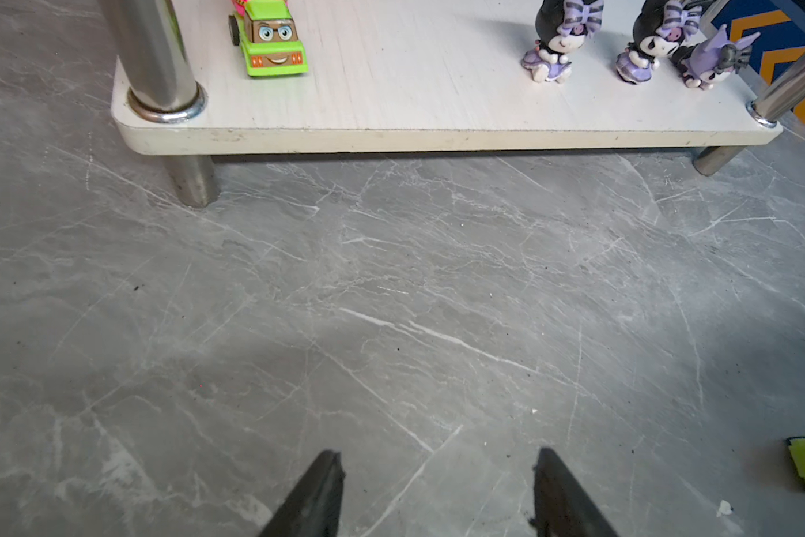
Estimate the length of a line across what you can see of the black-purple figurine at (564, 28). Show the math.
Actual size ≈ 3.6 cm
Edges: (536, 19), (589, 36)
Apparent size = √((589 - 536)² + (36 - 19)²) = 56 px
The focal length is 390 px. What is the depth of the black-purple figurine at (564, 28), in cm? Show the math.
Depth = focal length · actual size / apparent size = 390 · 3.6 / 56 = 25.1 cm
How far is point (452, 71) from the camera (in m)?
0.251
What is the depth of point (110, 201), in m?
0.214
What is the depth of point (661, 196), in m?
0.364
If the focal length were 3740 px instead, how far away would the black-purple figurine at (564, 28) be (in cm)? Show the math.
Depth = focal length · actual size / apparent size = 3740 · 3.6 / 56 = 240.4 cm
